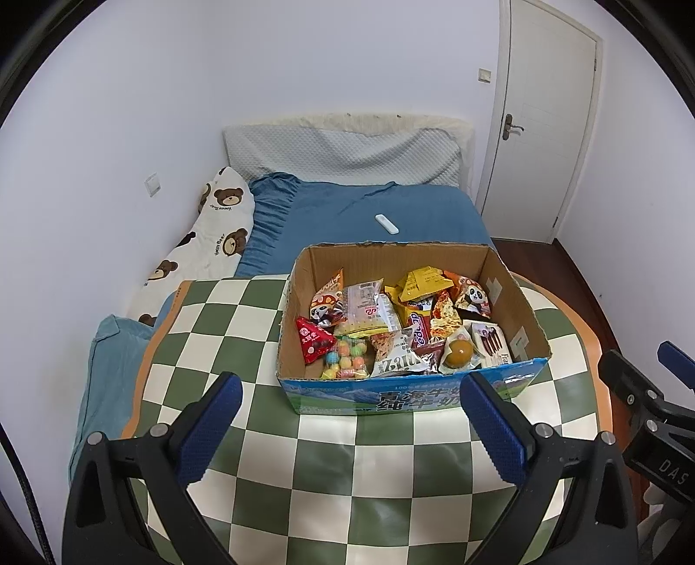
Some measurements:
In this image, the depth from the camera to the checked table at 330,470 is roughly 28.6 centimeters.
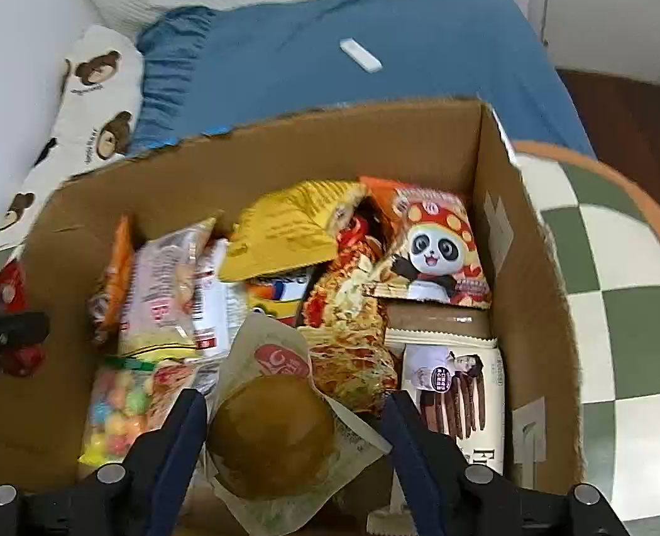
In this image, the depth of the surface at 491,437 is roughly 17.6 centimeters.
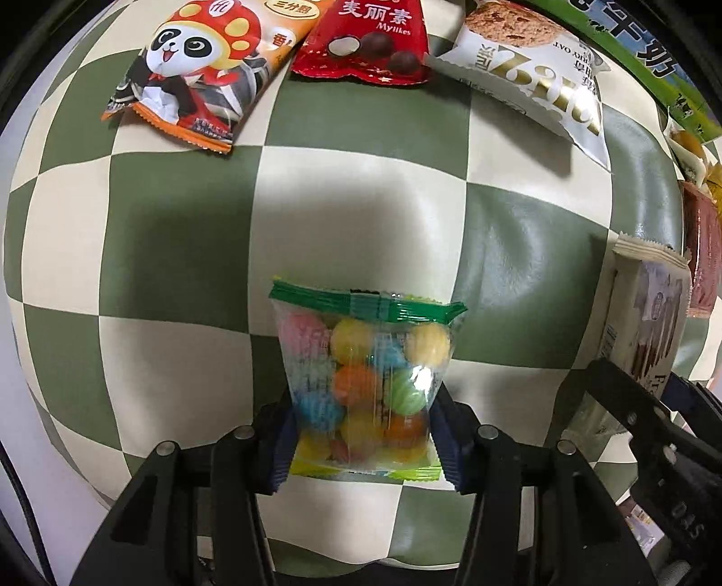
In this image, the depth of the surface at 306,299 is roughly 9.3 centimeters.
